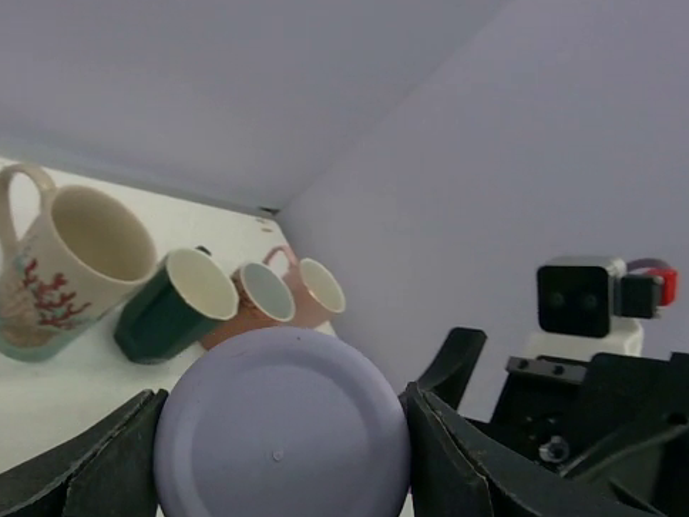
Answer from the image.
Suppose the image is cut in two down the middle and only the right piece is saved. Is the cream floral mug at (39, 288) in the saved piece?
No
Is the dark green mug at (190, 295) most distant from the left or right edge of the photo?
Right
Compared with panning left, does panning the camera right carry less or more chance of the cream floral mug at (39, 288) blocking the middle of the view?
Less
